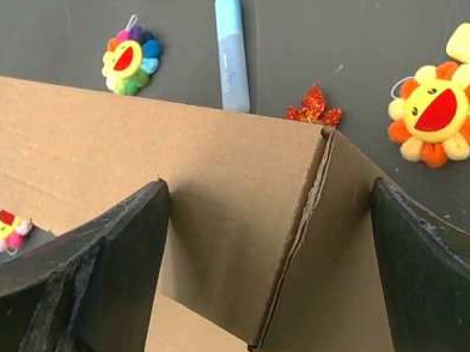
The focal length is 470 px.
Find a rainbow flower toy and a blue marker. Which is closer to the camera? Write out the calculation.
Rainbow flower toy: pixel (130, 59), depth ~ 46.3 cm
Blue marker: pixel (233, 83), depth ~ 38.1 cm
Depths: 38.1 < 46.3
Closer: blue marker
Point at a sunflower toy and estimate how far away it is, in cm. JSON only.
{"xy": [444, 115], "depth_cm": 27.4}
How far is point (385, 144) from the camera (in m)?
0.31
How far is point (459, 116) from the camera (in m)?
0.27
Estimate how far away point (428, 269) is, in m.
0.10
